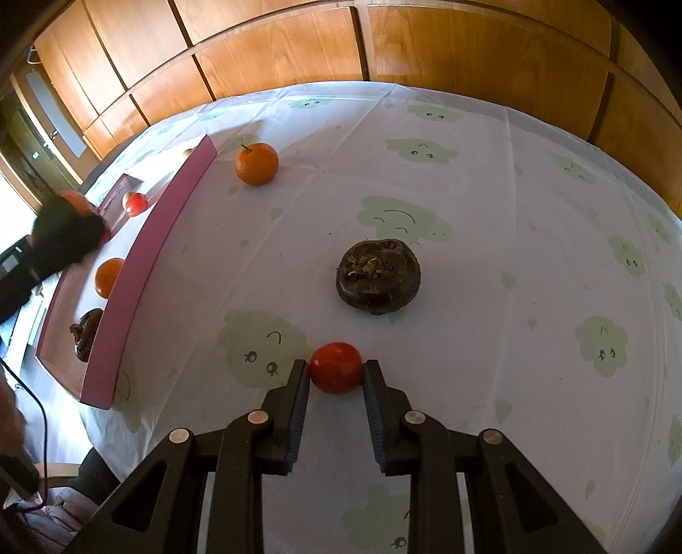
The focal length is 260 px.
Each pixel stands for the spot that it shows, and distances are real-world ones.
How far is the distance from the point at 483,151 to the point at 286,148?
0.199 metres

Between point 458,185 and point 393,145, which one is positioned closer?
point 458,185

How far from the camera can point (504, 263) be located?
147mm

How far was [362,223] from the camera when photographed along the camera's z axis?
0.578ft

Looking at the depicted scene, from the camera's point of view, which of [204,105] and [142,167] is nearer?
[142,167]

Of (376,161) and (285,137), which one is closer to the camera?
(376,161)

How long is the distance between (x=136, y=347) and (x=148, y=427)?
63mm

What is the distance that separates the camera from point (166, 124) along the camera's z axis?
447 millimetres

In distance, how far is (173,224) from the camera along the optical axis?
20.9 cm

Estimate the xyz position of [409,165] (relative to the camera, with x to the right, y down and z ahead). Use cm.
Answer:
(6.3, -11.3, 19.8)

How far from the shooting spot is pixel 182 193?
0.706 ft

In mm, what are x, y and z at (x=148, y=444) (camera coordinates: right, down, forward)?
(-126, 99, 123)

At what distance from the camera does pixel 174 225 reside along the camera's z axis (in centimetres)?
21.0

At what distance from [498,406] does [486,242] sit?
0.106 metres

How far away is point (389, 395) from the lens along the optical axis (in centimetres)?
9.2

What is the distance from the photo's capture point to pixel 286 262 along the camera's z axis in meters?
0.170

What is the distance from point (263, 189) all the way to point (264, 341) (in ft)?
0.448
